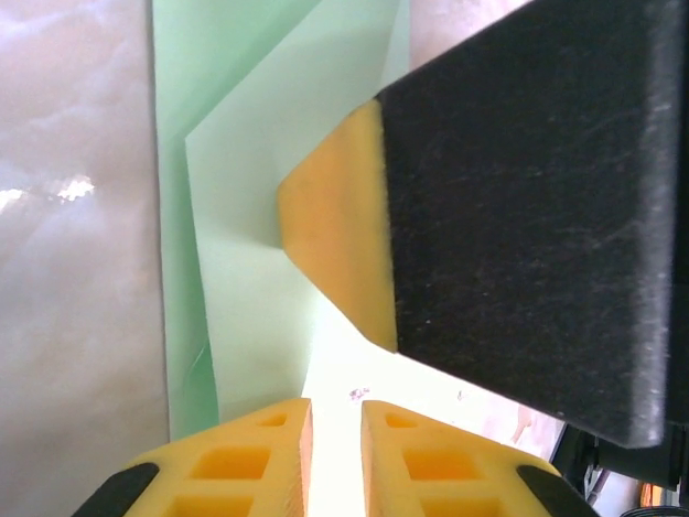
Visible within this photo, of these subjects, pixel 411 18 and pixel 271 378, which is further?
pixel 411 18

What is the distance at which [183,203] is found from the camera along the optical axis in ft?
0.301

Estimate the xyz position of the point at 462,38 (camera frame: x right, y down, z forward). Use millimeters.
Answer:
(50, -93, 184)

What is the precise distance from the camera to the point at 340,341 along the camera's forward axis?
0.134m

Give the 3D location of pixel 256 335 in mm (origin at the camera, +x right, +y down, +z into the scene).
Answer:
(-22, 19, 109)

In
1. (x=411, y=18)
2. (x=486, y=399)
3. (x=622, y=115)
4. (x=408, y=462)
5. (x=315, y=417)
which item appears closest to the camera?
(x=622, y=115)

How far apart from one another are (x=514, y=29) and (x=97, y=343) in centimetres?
8.3

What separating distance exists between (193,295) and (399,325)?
5.3 cm

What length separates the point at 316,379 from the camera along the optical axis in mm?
127

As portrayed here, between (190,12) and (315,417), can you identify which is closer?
(190,12)

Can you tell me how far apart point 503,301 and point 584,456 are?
1.255 ft

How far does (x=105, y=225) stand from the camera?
0.080m

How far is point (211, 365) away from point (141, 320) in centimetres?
2.1

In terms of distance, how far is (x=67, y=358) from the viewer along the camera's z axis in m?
0.076

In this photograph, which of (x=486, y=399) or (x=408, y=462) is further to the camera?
(x=486, y=399)

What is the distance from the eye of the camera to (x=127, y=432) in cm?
8.5

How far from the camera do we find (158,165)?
87 millimetres

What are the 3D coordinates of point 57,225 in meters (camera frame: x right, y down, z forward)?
(-0.050, -0.006, 0.074)

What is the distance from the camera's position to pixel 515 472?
0.206 ft

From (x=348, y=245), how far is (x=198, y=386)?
0.177 ft

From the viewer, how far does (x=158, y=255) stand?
88 millimetres

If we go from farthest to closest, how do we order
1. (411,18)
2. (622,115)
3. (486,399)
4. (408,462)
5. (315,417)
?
(486,399)
(411,18)
(315,417)
(408,462)
(622,115)

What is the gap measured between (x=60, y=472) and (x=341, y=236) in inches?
2.62
